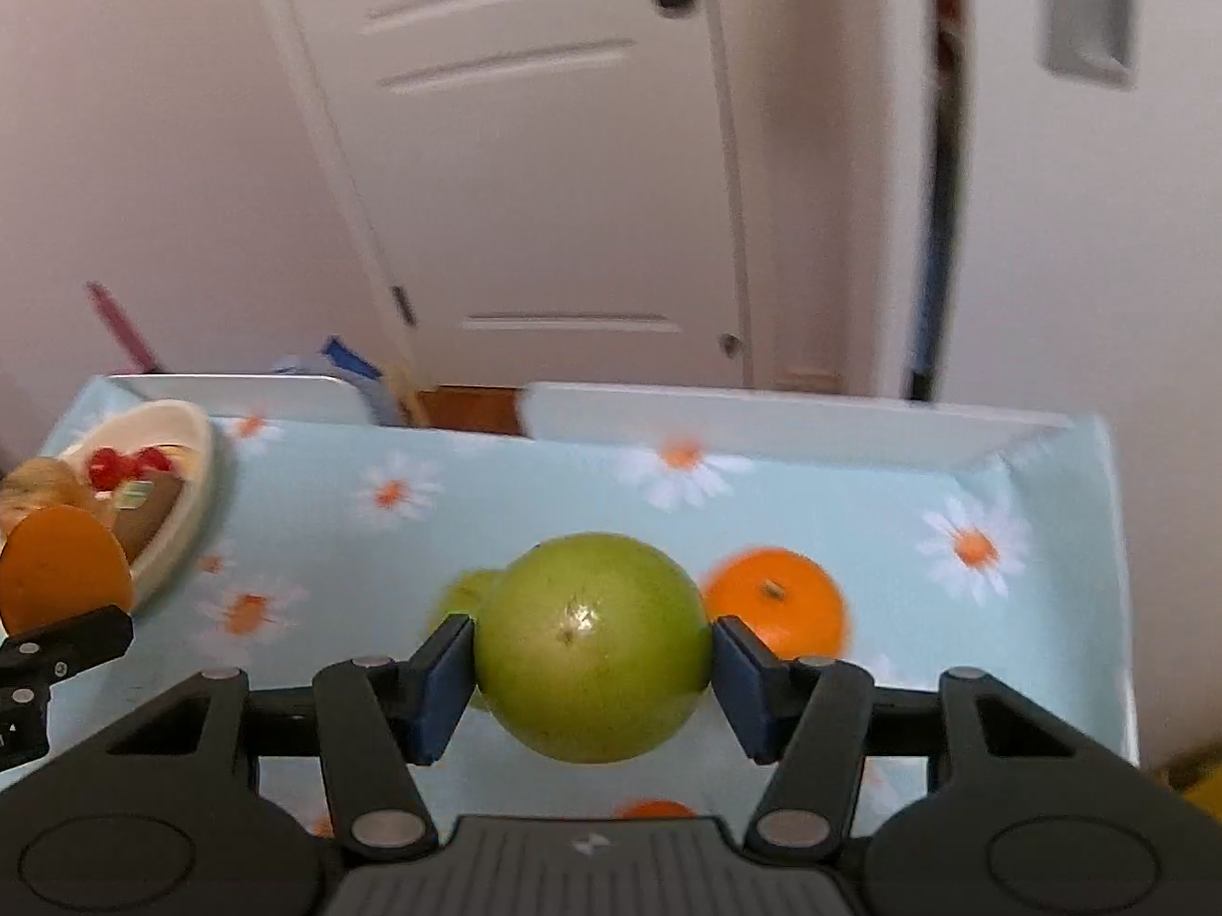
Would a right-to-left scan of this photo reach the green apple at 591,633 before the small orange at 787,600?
no

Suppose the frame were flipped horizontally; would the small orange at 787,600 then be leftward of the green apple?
yes

